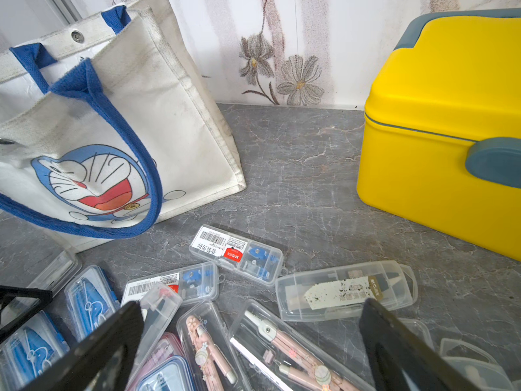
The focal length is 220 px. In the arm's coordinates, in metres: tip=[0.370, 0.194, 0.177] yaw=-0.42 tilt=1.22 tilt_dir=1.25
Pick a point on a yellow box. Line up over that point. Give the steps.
Yellow box: pixel (460, 109)
Where the gripper would land: (291, 365)
Gap right in the image ≈ 0.150 m
Gap up in the image ≈ 0.116 m
Image right, in the arm's axes = (cos(yaw), sin(yaw)) = (cos(-0.42), sin(-0.42)) = (0.913, -0.408)
Image up, in the arm's axes = (-sin(yaw), cos(yaw)) = (0.408, 0.913)
Move = gap right × image right + gap up × image up = 0.150 × (0.913, -0.408) + 0.116 × (0.408, 0.913) = (0.184, 0.045) m
Goal = tip + move = (0.370, 0.194) + (0.184, 0.045) = (0.554, 0.239) m
Length of the move = √(0.184² + 0.045²) = 0.189 m
Lined up before the move (within 0.02 m)? 0.189 ≥ 0.02, so no
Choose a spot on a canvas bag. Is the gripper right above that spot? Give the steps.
Canvas bag: pixel (104, 153)
Where the gripper would land: (291, 365)
Gap right in the image ≈ -0.157 m
Gap up in the image ≈ 0.152 m
Image right, in the arm's axes = (cos(yaw), sin(yaw)) = (cos(-0.42), sin(-0.42)) = (0.913, -0.408)
Image up, in the arm's axes = (-sin(yaw), cos(yaw)) = (0.408, 0.913)
Move = gap right × image right + gap up × image up = -0.157 × (0.913, -0.408) + 0.152 × (0.408, 0.913) = (-0.081, 0.203) m
Goal = tip + move = (0.370, 0.194) + (-0.081, 0.203) = (0.289, 0.397) m
Length of the move = √((-0.081)² + 0.203²) = 0.219 m
Lined up (within 0.02 m)? 0.219 ≥ 0.02, so no
